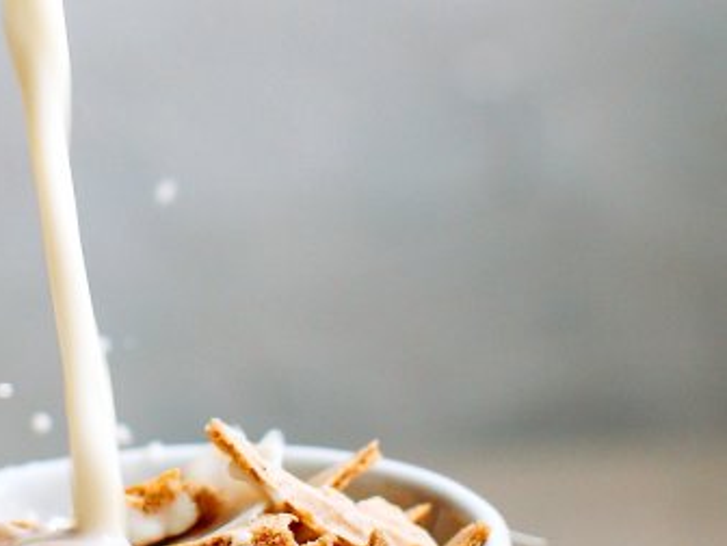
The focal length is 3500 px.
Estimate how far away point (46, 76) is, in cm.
74.4
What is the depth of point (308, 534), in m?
0.707
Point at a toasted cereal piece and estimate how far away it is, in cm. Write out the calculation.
Position in the image: (293, 490)
Edge pixels: (206, 427), (366, 540)
Span in the image = √((366 − 206)² + (540 − 427)²) = 196 px
Physical span ≈ 4.0 cm
Distance from the camera = focal length × physical span / span in the image = 3500 × 4.0 / 196 = 71.4 cm
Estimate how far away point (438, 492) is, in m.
0.760
